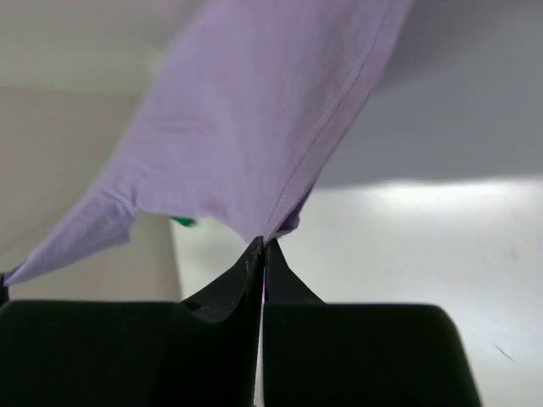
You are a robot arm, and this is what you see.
Estimate the camera's range to the spot at pixel (186, 162). Report lengths in cm. Return JSON.
Answer:
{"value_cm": 33.4}
Which sits closer to the camera, the spot at pixel (100, 391) or the spot at pixel (435, 50), in this frame? Return JSON.
Answer:
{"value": "spot at pixel (100, 391)"}
Along the viewing direction, how far away is the spot at pixel (528, 317)? Report lengths in cm. Return JSON.
Answer:
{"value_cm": 29.1}
Guess how far the spot at pixel (323, 313) is from the lens. Report lengths in cm. Return JSON.
Answer:
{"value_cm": 3.3}
What's the distance from my viewpoint to the spot at pixel (358, 154)? Report lengths in cm. Return JSON.
Answer:
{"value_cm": 39.8}
Compute the norm of the vector from the spot at pixel (358, 154) to the spot at pixel (186, 162). Report lengths in cm. Return JSON.
Answer:
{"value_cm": 19.9}
